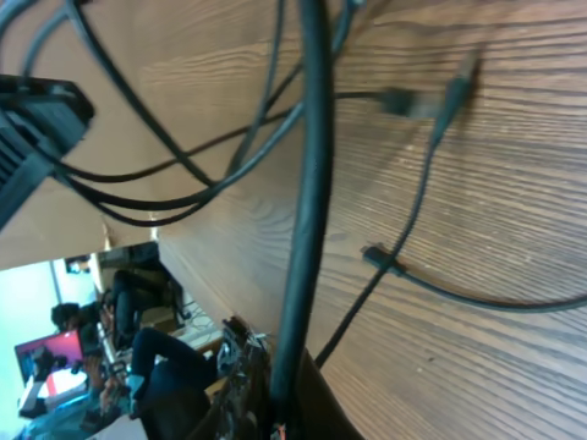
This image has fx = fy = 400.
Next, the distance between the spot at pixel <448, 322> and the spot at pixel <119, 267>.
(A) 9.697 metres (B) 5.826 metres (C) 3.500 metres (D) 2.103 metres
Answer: C
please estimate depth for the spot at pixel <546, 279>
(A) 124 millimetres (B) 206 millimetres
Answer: B
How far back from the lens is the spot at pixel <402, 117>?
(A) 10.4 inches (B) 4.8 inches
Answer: A
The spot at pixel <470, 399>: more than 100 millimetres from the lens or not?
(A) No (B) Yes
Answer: B
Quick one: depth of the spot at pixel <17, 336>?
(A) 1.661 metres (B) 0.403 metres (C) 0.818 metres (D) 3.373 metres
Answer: D
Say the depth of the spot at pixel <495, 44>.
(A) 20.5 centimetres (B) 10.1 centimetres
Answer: A
